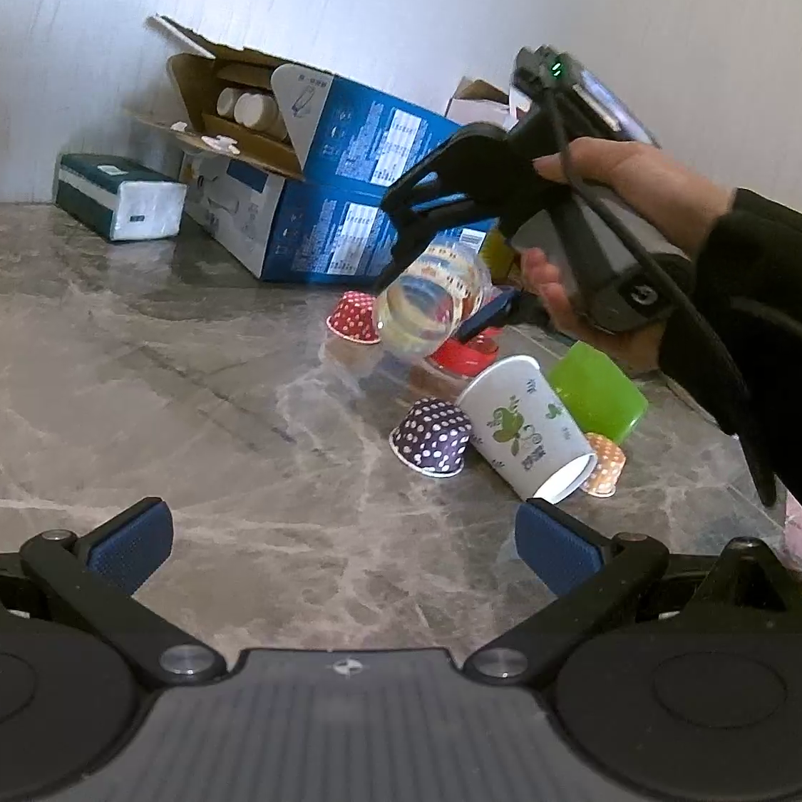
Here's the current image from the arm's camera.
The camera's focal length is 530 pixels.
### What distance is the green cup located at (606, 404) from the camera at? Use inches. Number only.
15.5

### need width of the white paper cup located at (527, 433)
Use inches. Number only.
2.3

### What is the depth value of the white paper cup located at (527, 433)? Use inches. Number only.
11.8

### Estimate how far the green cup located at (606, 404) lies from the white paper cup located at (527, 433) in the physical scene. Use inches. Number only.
5.6

